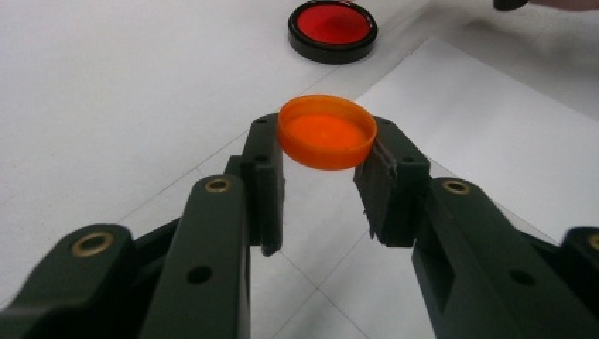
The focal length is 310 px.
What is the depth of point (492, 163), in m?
0.18
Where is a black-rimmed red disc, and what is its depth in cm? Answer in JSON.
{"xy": [334, 30], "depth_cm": 22.8}
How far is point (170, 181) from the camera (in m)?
0.16
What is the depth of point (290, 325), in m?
0.13
